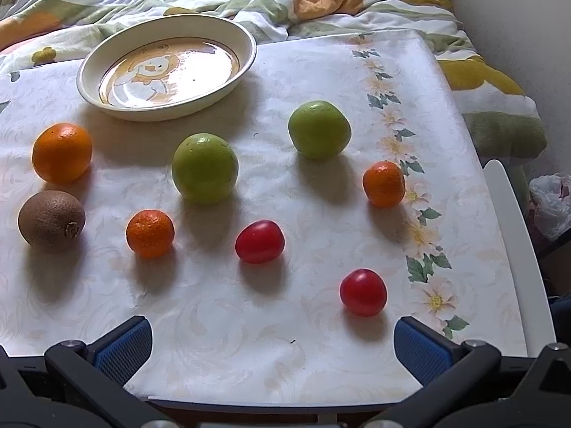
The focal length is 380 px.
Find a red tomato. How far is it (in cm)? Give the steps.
Position in the image: (362, 290)
Edge pixels: (347, 307), (381, 279)
Size in the image = √((381 − 347)² + (307 − 279)²) = 44 px
Physical size ≈ 2.9 cm
Depth = focal length × physical size / size in the image = 380 × 2.9 / 44 = 25.0 cm
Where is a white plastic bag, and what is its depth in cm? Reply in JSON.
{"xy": [558, 198], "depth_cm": 63.5}
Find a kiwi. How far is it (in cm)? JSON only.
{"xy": [50, 219], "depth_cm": 24.7}
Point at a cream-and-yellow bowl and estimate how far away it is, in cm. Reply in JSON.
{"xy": [169, 67], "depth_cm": 39.4}
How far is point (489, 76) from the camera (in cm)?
54.9
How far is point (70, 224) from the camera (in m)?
0.256
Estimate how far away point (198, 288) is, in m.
0.262
